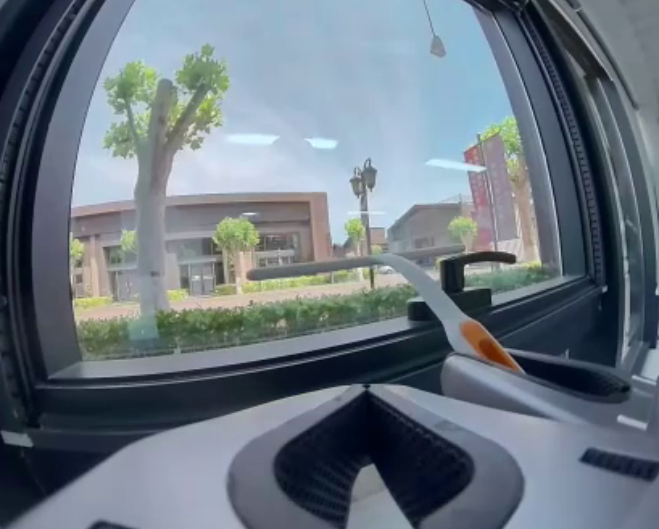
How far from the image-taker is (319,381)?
16.7 centimetres

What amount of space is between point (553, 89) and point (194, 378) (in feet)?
2.517

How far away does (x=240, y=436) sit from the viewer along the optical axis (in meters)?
0.068

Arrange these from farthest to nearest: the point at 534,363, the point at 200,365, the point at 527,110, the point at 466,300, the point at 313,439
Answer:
the point at 527,110
the point at 466,300
the point at 200,365
the point at 534,363
the point at 313,439

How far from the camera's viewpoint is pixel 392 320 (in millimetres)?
242

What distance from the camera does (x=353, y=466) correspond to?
0.087 metres

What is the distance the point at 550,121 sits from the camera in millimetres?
360

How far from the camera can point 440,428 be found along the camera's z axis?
0.209 feet

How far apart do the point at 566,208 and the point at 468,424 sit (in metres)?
0.559

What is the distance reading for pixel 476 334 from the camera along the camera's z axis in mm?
122

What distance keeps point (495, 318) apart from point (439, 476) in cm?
22.4

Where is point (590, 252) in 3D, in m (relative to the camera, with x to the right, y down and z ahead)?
(0.507, -0.026, 0.320)

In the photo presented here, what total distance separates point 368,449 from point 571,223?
1.862 ft

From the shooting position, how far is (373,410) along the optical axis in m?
0.092

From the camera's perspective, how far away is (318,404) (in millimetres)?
89

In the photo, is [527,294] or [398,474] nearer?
[398,474]

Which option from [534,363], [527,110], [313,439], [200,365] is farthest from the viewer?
[527,110]

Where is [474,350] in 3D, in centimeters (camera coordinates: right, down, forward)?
(7.9, 4.8, 11.6)

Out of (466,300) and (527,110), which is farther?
(527,110)

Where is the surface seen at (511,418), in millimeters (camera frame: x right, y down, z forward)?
(60, 53, 61)

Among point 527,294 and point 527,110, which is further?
point 527,110

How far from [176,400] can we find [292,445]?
12.3 cm

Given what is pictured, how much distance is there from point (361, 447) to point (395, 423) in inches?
1.14
